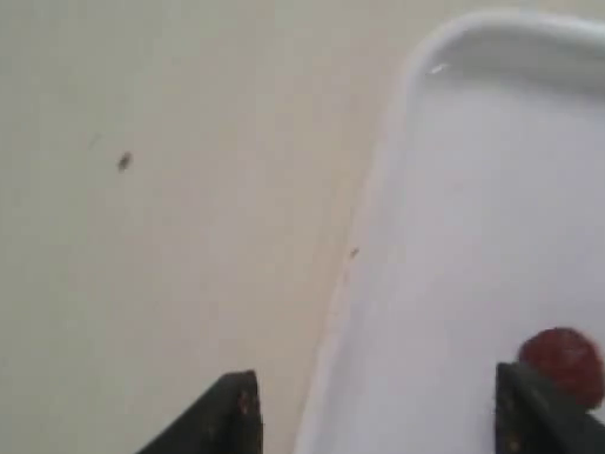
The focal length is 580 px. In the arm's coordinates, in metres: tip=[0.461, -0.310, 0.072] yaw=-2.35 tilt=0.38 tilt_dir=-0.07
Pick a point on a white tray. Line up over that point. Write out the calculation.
White tray: pixel (555, 185)
Going straight down, the gripper lands at: (435, 328)
Offset right in the image ~ 0.039 m
Offset up in the image ~ 0.050 m
Image right, in the arm's axes = (cos(yaw), sin(yaw)) = (cos(-2.35), sin(-2.35)) = (-0.703, -0.711)
Image up, in the arm's axes = (-sin(yaw), cos(yaw)) = (0.711, -0.703)
Move = offset right * image right + offset up * image up = 0.039 * (-0.703, -0.711) + 0.050 * (0.711, -0.703) = (0.008, -0.063) m
Target = tip + move = (0.461, -0.310) + (0.008, -0.063) = (0.469, -0.373) m
Distance to move = sqrt(0.008**2 + (-0.063)**2) = 0.064 m
Lined up before moving (within 0.02 m)? 0.064 >= 0.02, so no
